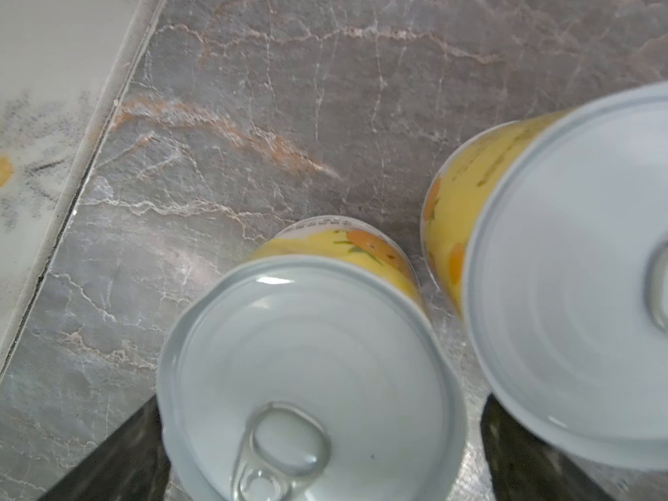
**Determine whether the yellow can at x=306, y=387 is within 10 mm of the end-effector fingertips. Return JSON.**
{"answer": false}

